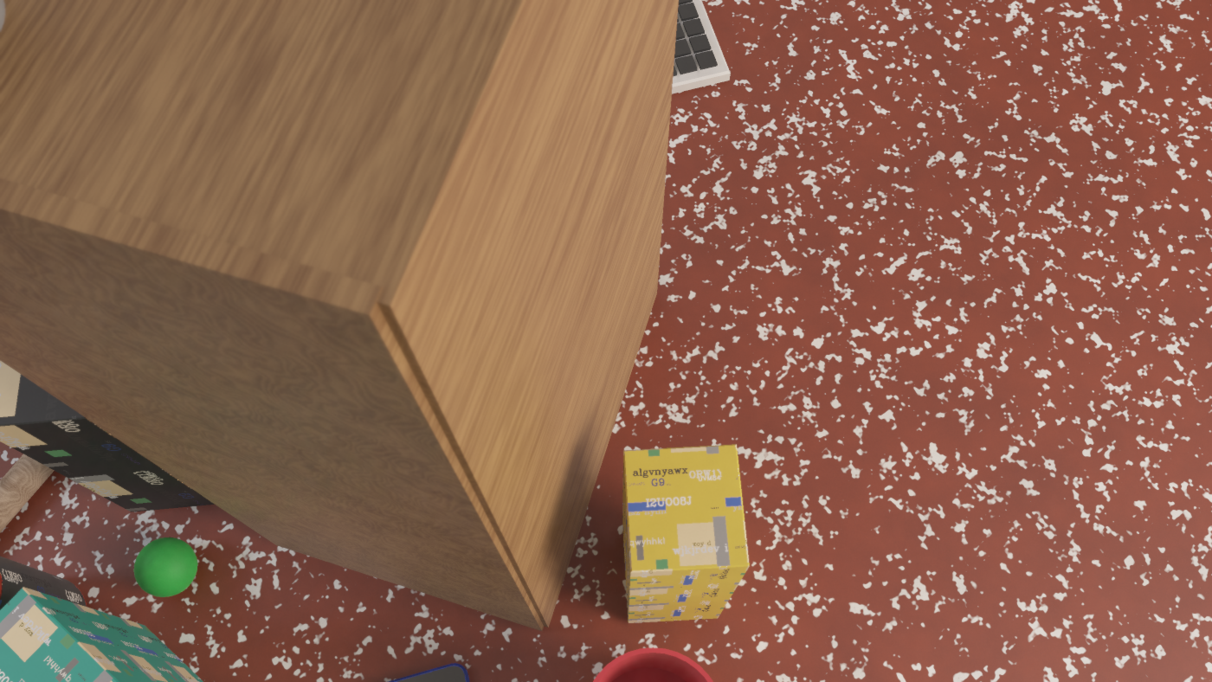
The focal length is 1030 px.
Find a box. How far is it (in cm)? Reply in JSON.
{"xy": [682, 531], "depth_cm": 57.4}
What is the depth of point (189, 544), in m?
0.78
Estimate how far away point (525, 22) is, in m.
0.28
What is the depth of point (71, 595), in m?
0.74
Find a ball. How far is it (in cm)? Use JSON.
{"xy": [165, 567], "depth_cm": 73.2}
